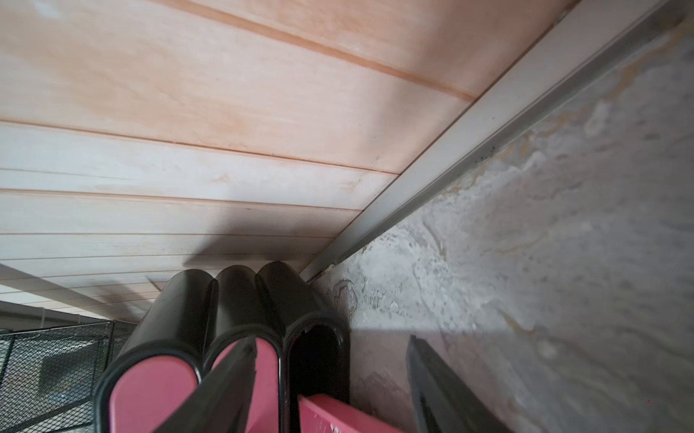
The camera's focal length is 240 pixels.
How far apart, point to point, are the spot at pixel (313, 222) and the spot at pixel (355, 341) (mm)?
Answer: 114 millimeters
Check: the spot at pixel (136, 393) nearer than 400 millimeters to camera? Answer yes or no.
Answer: Yes
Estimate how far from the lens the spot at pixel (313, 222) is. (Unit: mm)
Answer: 253 millimeters
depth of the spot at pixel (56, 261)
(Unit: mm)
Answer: 266 millimeters
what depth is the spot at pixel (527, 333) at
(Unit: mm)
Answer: 93 millimeters
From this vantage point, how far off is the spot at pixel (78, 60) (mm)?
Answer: 96 millimeters
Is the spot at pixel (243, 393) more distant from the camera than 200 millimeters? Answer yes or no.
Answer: No
